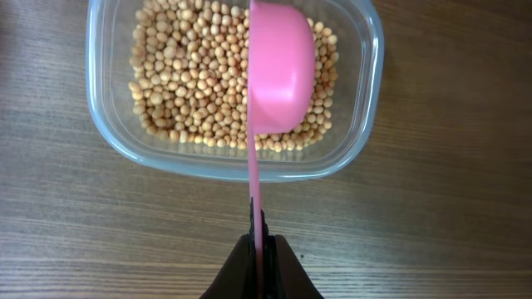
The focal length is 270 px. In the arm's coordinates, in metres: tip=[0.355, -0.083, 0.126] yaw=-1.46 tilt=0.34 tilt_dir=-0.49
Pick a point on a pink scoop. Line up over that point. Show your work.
Pink scoop: pixel (281, 41)
Where the gripper would land: (232, 165)
Error right in the image ≈ 0.012 m
Error up in the image ≈ 0.076 m
Image right, in the arm's axes = (cos(yaw), sin(yaw)) = (cos(-1.46), sin(-1.46)) = (0.111, -0.994)
Image up, in the arm's axes = (-sin(yaw), cos(yaw)) = (0.994, 0.111)
Move = error right × image right + error up × image up = 0.012 × (0.111, -0.994) + 0.076 × (0.994, 0.111) = (0.077, -0.003) m
Goal = tip + move = (0.355, -0.083) + (0.077, -0.003) = (0.432, -0.086) m
Distance to move = √(0.077² + (-0.003)²) = 0.077 m
Lined up to begin with (within 0.02 m)? 0.077 ≥ 0.02, so no
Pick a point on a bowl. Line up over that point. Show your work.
Bowl: pixel (196, 160)
Where the gripper would land: (232, 165)
Error right in the image ≈ -0.025 m
Error up in the image ≈ 0.018 m
Image right, in the arm's axes = (cos(yaw), sin(yaw)) = (cos(-1.46), sin(-1.46)) = (0.111, -0.994)
Image up, in the arm's axes = (-sin(yaw), cos(yaw)) = (0.994, 0.111)
Move = error right × image right + error up × image up = -0.025 × (0.111, -0.994) + 0.018 × (0.994, 0.111) = (0.015, 0.027) m
Goal = tip + move = (0.355, -0.083) + (0.015, 0.027) = (0.370, -0.056) m
Distance to move = √(0.015² + 0.027²) = 0.031 m
Lined up to begin with (within 0.02 m)? 0.031 ≥ 0.02, so no
